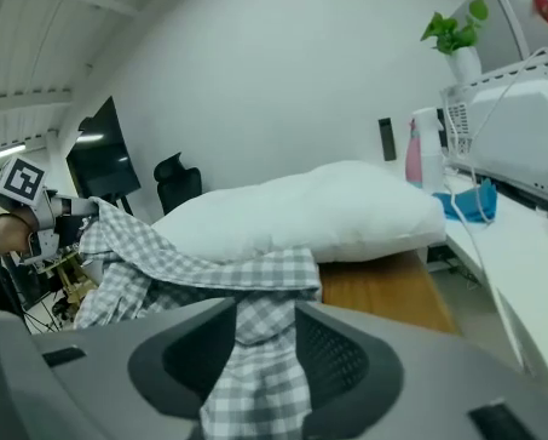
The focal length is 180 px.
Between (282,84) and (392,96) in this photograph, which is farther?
(282,84)

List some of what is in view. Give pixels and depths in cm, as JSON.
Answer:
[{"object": "pillow", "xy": [311, 207], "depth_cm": 24.2}]

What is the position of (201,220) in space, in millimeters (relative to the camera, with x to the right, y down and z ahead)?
(-148, 1, 354)

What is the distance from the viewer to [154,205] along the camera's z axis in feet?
5.284

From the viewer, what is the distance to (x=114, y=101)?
1.259m

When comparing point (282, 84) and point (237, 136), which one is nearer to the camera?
point (282, 84)

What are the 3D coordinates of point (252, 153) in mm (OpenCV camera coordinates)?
(-140, -433, 1128)

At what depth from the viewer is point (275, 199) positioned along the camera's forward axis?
32.8 cm

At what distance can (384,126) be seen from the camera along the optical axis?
0.779 meters

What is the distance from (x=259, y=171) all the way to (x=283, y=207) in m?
0.950

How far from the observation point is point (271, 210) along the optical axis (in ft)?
0.914

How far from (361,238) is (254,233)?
0.470 feet

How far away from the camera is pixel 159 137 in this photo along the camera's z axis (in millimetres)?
1283

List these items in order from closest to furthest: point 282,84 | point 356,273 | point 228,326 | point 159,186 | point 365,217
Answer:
point 228,326
point 365,217
point 356,273
point 282,84
point 159,186

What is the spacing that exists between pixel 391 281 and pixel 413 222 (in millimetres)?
83

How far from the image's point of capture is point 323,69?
2.652 ft

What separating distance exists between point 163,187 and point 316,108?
1.250m

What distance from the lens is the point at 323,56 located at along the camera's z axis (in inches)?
30.47
